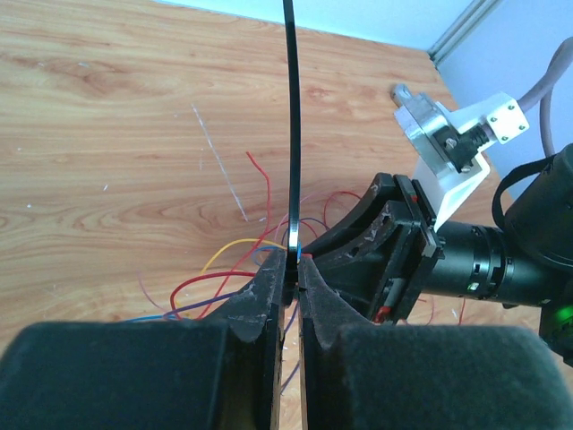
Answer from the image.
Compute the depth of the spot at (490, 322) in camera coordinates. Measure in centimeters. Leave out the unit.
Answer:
48.7
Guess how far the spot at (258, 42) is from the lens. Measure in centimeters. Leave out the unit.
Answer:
54.4
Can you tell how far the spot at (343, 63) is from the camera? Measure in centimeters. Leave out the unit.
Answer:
61.9
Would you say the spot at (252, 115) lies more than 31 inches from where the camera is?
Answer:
No
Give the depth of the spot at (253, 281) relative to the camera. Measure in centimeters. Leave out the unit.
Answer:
10.8
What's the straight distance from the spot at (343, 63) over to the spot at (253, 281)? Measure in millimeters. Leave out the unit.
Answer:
599
